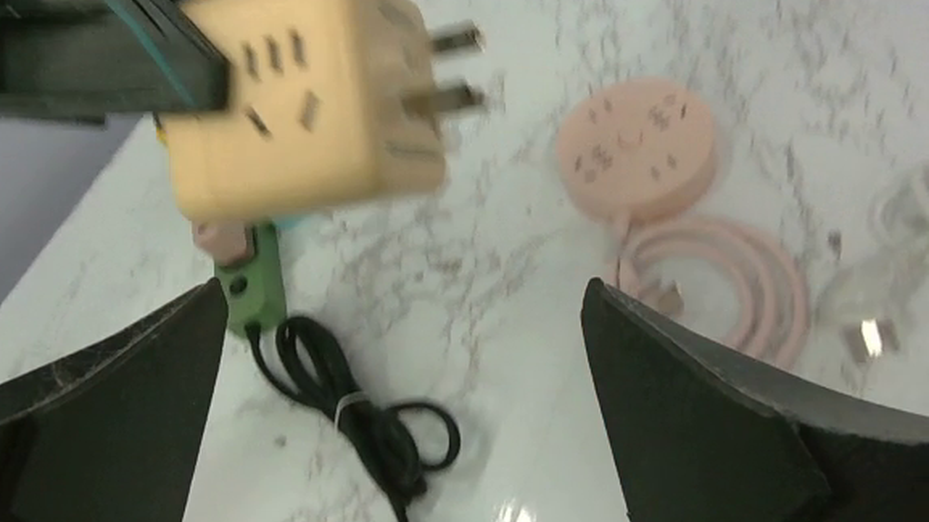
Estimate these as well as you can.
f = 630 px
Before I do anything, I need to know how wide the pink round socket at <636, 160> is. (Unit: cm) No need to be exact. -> 10 centimetres.
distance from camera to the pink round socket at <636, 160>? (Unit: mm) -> 404 millimetres.
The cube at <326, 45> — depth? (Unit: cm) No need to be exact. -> 13 centimetres.
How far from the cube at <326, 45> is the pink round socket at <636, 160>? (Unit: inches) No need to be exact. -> 12 inches.
